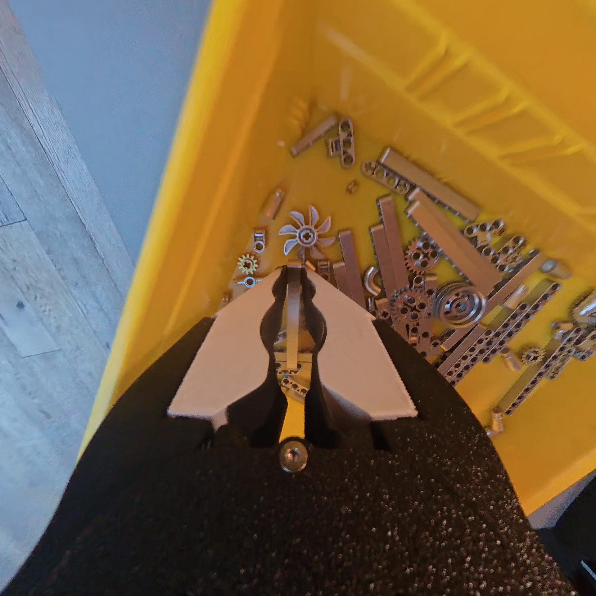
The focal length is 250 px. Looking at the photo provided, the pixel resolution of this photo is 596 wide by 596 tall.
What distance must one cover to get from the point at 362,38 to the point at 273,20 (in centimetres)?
3.9

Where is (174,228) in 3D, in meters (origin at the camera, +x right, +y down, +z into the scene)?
(-0.033, -0.019, 0.067)

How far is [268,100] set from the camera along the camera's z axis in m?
0.083

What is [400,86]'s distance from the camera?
93mm

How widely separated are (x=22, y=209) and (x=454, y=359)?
3.934 ft

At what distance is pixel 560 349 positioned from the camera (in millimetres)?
186

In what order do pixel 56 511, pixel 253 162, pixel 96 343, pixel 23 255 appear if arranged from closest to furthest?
pixel 56 511 < pixel 253 162 < pixel 23 255 < pixel 96 343

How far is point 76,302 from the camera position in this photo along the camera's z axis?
35.86 inches

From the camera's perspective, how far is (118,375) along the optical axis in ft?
0.269

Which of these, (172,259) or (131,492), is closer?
(131,492)

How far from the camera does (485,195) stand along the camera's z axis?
0.136 meters

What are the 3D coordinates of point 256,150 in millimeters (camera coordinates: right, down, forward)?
(-16, -56, 96)

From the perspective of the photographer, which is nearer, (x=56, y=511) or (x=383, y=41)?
(x=56, y=511)

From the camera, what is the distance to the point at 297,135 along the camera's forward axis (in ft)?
0.446

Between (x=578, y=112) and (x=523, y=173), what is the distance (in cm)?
3.6

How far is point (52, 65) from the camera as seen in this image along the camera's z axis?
132 mm

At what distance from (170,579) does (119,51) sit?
20.6 centimetres

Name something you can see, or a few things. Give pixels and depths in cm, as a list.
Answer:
- pale plank floor (42,225): 80.8 cm
- grooved pulley wheel (459,304): 16.4 cm
- grey fan wheel (306,237): 15.7 cm
- thin grey beam (292,319): 14.7 cm
